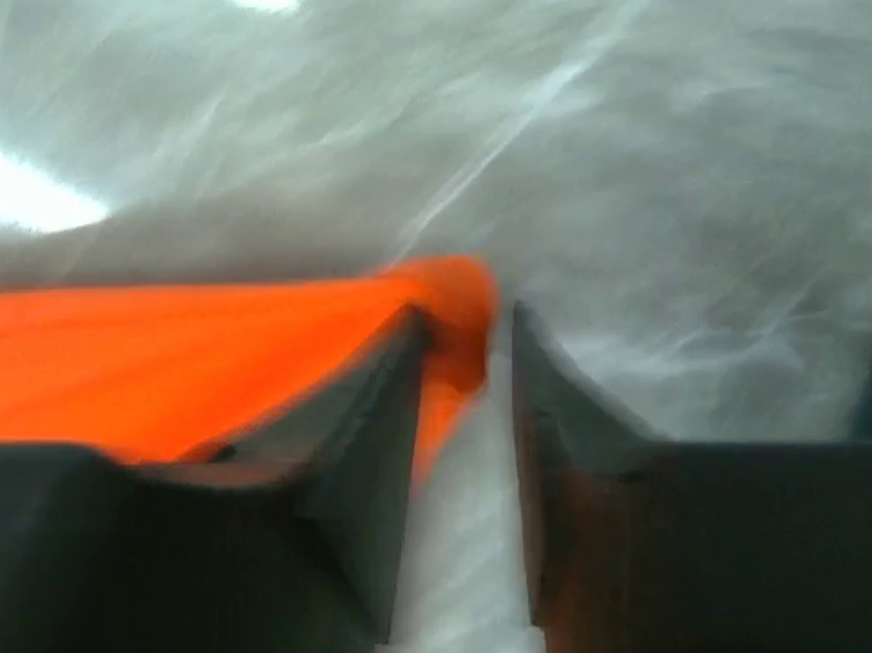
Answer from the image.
Please find the distance between the orange cloth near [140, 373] and the gripper's fingertips. In centimeters, please. -> 13.3
